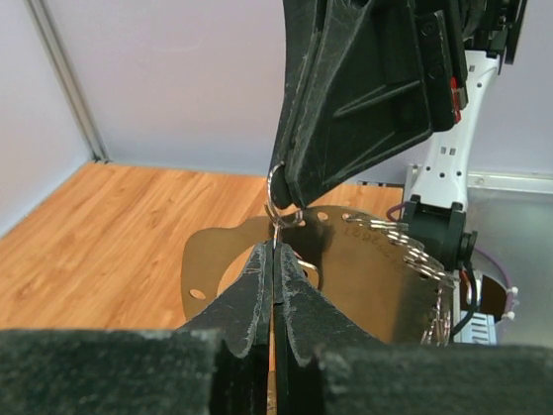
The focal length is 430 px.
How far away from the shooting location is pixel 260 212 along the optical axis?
768 millimetres

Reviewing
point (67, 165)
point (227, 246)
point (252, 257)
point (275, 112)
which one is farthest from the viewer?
point (67, 165)

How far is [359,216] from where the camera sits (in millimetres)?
151

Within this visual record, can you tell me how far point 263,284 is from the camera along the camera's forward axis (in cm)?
10.4

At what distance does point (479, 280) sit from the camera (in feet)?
1.90

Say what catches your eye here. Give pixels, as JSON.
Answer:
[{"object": "small silver ring", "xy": [276, 196]}, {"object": "keyring", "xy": [286, 222]}]

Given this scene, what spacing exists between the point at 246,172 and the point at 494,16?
72.0cm

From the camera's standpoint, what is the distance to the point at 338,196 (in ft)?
2.55

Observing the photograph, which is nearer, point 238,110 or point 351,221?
point 351,221

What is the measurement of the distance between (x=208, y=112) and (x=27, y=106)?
360mm

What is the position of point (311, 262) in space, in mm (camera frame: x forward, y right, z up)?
(153, 12, -20)

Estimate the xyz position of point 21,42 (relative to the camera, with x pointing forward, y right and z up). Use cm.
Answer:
(82.0, -49.6, 32.1)

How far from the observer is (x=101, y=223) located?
797 millimetres

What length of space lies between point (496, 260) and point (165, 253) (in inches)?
19.92

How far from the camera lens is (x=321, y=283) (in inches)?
6.05

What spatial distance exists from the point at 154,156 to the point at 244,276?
948 mm

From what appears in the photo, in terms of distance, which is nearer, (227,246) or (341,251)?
(341,251)

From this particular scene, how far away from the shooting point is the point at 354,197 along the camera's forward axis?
76.9 centimetres
